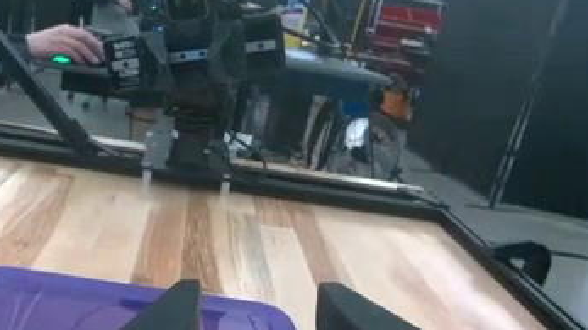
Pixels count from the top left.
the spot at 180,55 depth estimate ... 58 centimetres.
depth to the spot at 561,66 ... 382 centimetres.
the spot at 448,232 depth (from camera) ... 79 centimetres.
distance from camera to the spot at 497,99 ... 407 centimetres.
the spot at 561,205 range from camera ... 406 centimetres.
